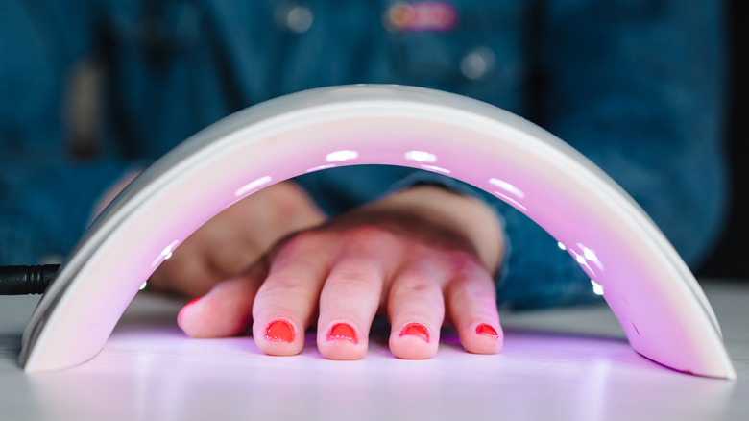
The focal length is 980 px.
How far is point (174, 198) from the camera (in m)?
0.290
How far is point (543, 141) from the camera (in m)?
0.289
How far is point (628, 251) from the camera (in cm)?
29.7
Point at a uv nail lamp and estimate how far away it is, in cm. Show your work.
Position in the image: (404, 143)
Edge pixels: (107, 210), (654, 225)
Span in the image = sqrt((654 - 107)**2 + (225 - 210)**2) = 547 px
Real span ~ 16.4 cm
Distance = focal length * real span / span in the image = 980 * 16.4 / 547 = 29.4 cm
